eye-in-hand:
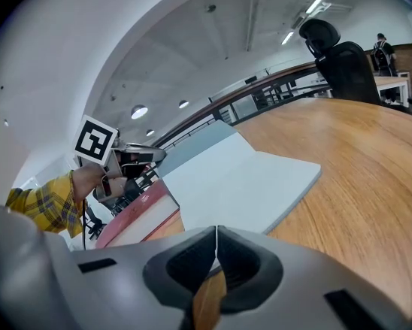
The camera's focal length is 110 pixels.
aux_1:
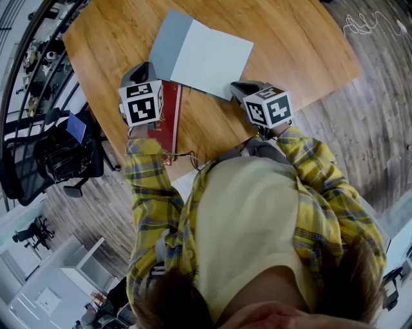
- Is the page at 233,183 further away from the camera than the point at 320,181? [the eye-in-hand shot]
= Yep.
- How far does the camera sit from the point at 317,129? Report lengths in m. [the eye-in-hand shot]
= 0.196
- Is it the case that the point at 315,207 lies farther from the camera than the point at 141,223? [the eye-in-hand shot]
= Nope.
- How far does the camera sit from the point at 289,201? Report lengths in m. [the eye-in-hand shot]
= 0.105
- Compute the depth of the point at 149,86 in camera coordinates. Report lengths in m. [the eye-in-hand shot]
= 3.602
